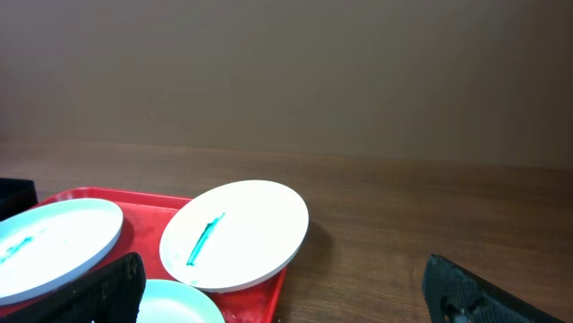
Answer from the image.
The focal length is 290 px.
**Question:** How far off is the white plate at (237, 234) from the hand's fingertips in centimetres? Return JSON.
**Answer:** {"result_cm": 29.8}

